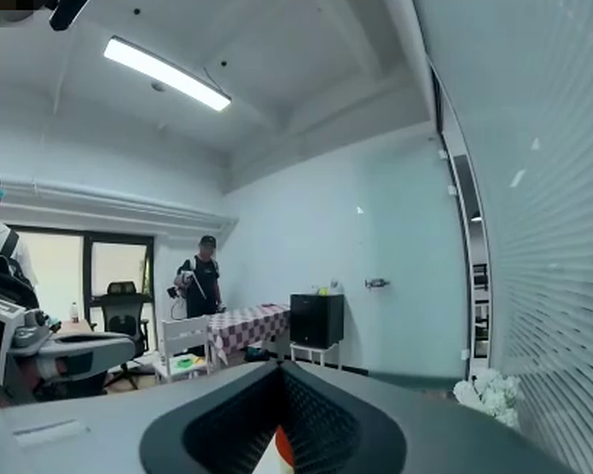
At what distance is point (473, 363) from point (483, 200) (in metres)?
1.539

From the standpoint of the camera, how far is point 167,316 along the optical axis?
105.03 inches

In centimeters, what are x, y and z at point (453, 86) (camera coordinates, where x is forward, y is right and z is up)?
(81.4, 74.7, 72.6)

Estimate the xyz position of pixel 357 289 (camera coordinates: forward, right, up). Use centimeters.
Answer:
(213.5, 62.2, -52.4)

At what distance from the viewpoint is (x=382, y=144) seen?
2.147 metres

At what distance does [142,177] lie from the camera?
253.3 cm

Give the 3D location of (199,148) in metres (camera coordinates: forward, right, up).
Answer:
(3.299, -1.583, 1.486)

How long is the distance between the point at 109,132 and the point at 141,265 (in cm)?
190.7

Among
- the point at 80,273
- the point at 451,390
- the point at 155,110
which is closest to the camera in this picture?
the point at 451,390

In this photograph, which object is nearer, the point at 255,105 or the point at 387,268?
the point at 387,268

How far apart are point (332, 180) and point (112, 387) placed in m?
3.403

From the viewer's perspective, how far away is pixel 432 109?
5.268 feet

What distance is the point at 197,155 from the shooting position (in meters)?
3.269

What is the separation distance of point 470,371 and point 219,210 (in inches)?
151.25

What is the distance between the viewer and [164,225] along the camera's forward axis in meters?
2.782

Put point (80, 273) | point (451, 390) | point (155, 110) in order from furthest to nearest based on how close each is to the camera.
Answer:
1. point (155, 110)
2. point (80, 273)
3. point (451, 390)

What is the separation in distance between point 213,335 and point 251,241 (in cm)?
171.1

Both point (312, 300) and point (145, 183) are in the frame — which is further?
point (145, 183)

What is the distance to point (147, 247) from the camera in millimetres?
2785

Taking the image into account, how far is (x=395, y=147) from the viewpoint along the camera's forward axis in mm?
2064

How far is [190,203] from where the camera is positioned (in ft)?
10.157

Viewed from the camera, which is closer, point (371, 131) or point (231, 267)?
point (371, 131)

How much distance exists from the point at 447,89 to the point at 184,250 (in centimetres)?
339.2
